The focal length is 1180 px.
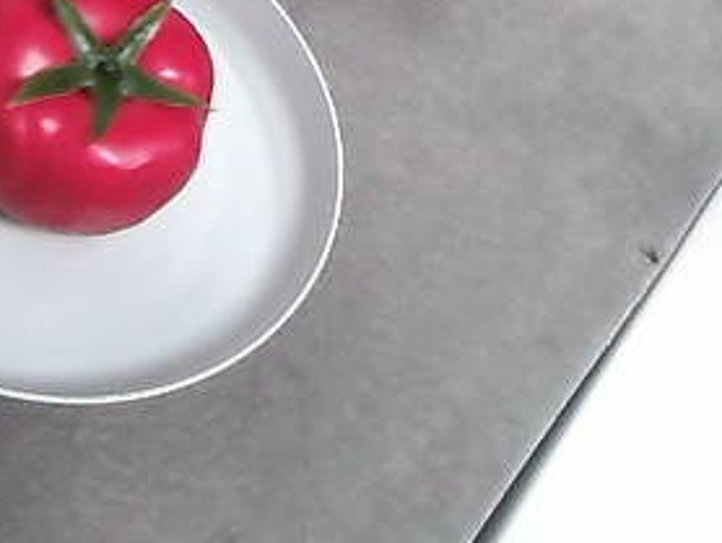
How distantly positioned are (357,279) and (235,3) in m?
0.107

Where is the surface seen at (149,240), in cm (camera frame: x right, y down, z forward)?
(-6.8, -1.0, 37.5)

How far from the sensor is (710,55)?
0.533m

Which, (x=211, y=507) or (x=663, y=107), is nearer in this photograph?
(x=211, y=507)

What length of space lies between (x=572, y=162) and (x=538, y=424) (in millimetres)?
115

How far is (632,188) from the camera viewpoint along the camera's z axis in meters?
0.479

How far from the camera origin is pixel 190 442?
359 mm

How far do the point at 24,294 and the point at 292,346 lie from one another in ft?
0.289

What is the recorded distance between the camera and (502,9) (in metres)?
0.491

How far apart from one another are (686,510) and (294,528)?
0.495ft

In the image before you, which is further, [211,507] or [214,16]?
[214,16]

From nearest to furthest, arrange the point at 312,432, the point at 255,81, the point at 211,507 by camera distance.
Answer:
the point at 211,507 < the point at 312,432 < the point at 255,81

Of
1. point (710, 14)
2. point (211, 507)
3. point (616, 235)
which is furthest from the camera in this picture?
point (710, 14)

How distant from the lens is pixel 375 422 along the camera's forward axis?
1.275 feet

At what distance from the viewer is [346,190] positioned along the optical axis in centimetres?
42.1

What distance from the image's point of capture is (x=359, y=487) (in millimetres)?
377

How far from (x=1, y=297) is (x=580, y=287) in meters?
0.214

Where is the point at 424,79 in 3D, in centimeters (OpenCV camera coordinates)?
(2.5, -7.5, 45.7)

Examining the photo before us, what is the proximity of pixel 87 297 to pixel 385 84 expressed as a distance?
0.500 feet

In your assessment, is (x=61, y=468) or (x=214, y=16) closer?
(x=61, y=468)

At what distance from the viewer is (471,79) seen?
468 mm

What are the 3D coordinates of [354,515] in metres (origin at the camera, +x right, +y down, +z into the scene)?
(-0.002, 0.077, 0.372)

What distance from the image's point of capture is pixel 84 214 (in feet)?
1.099
